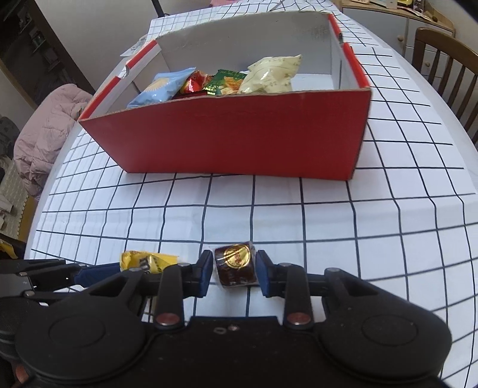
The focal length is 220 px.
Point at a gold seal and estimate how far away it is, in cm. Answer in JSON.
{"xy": [236, 255], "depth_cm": 14.6}
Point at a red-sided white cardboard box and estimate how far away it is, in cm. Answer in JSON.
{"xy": [307, 132], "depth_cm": 15.5}
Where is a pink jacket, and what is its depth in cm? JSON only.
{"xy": [53, 112], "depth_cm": 73.6}
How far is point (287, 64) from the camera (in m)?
0.202
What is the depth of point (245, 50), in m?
0.290
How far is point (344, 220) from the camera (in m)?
0.187
